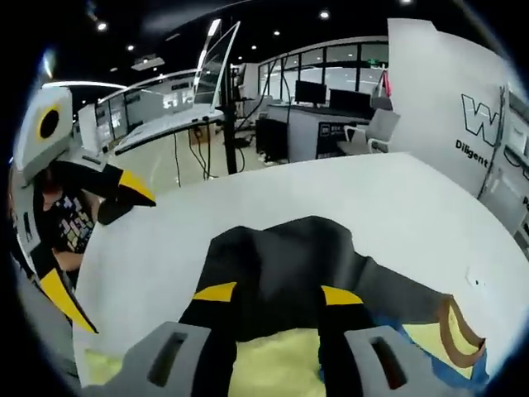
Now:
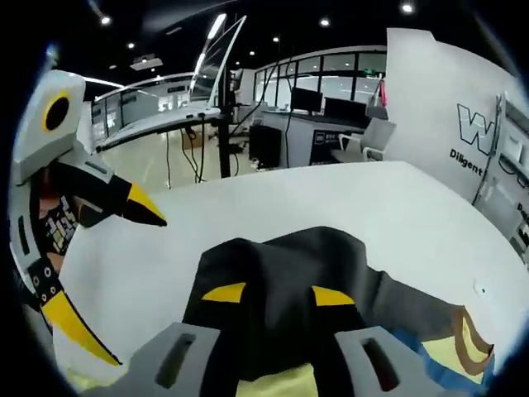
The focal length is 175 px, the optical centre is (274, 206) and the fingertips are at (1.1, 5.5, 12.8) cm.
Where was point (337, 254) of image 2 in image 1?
[325, 240]
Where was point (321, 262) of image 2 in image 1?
[309, 248]
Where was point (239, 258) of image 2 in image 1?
[239, 245]
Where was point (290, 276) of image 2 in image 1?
[282, 260]
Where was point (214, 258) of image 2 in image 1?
[220, 245]
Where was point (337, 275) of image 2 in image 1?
[324, 260]
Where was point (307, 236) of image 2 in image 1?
[300, 224]
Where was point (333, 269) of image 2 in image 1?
[320, 254]
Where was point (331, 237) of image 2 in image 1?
[321, 225]
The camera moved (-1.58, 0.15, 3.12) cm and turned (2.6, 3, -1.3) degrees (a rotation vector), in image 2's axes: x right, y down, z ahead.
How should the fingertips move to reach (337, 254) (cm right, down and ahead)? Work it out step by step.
Match in image 1: (325, 240)
Lens distortion: too large to triangulate
Depth ≈ 16.1 cm
Right of the camera ≈ 6.2 cm
Down from the camera ≈ 4.7 cm
Offset = (right, down, depth) − fingertips = (6.2, 4.7, 16.1) − (1.1, 5.5, 12.8) = (5.1, -0.8, 3.3) cm
Would closing now pinch that exact spot? no
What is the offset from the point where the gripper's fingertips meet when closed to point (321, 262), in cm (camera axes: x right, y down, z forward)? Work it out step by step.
Match in image 1: (309, 248)
Lens distortion: small
Corrected for the turn = (309, 248) rotated by (-2.6, -3, 1.3) degrees = (299, 257)
Shift in x = 299 − 321 = -22 px
Pixels from centre = 299 − 274 = 25 px
Depth = (focal length × move right − pixels from centre × move ahead) / shift = (175 × (-1.58) − 25 × 3.12) / (-22) = (-276.5 − 78) / (-22) = -354.5 / (-22) = 16.1 cm
Right of the camera ≈ 4.6 cm
Down from the camera ≈ 5.5 cm
Offset = (right, down, depth) − fingertips = (4.6, 5.5, 16.1) − (1.1, 5.5, 12.8) = (3.5, 0.0, 3.3) cm
Would closing now pinch that exact spot? no
